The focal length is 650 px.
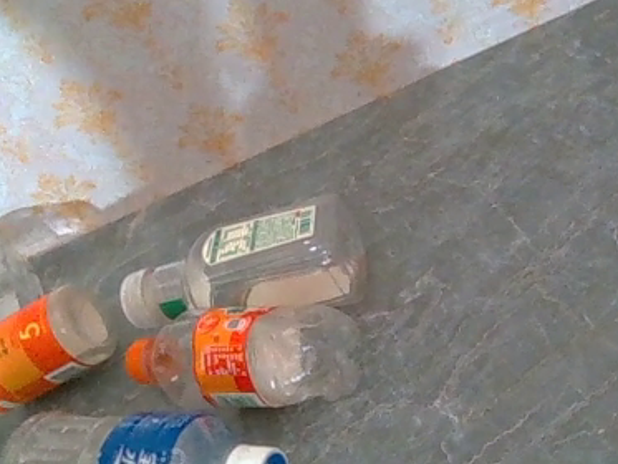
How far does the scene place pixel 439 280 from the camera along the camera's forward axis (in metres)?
0.399

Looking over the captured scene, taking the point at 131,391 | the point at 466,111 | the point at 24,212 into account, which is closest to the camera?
the point at 131,391

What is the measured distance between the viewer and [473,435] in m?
0.324

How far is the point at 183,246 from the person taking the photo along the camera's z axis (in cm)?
53.3

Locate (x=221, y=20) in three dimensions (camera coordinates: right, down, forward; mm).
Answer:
(-64, -158, 505)

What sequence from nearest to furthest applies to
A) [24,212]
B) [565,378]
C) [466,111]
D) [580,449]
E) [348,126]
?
[580,449] → [565,378] → [466,111] → [348,126] → [24,212]

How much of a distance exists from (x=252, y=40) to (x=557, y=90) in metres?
0.236

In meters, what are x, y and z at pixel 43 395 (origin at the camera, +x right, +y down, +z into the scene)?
(-0.190, 0.118, 0.484)

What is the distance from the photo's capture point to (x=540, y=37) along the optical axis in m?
0.522

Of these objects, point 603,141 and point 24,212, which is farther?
point 24,212

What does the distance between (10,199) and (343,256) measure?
33.1 centimetres

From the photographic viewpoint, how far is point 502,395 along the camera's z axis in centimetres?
33.1

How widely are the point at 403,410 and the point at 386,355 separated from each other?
38 millimetres

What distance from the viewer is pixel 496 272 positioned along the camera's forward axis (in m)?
0.386

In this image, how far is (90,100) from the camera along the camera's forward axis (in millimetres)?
534

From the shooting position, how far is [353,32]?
522 mm

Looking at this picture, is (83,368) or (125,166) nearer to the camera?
(83,368)

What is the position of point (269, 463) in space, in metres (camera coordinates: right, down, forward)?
(-0.019, 0.113, 0.314)

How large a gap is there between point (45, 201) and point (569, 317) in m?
0.449

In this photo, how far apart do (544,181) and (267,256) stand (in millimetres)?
188

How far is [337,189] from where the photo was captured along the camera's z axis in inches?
19.68

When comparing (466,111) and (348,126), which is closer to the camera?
(466,111)

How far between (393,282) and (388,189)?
0.088m
